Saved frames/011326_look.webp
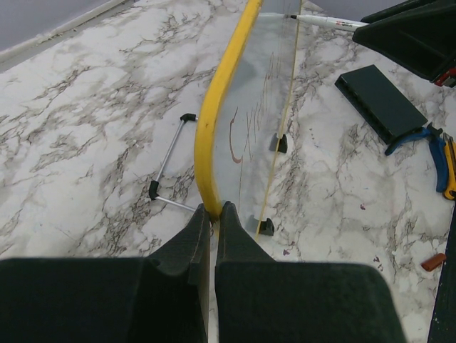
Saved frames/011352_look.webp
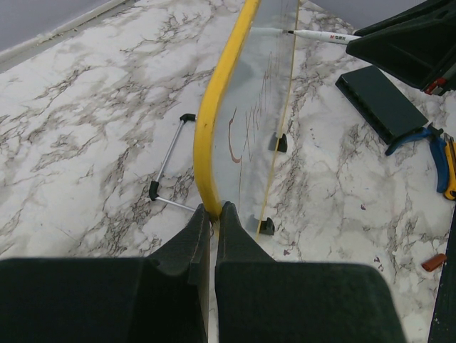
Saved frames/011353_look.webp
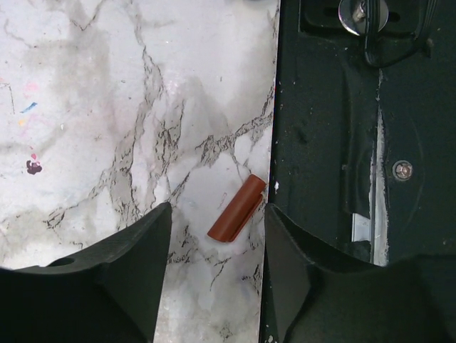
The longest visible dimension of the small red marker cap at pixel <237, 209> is 4.2 centimeters.
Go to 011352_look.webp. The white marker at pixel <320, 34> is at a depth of 28.8 centimeters.
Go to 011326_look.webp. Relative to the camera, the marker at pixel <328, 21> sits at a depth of 26.9 centimeters.
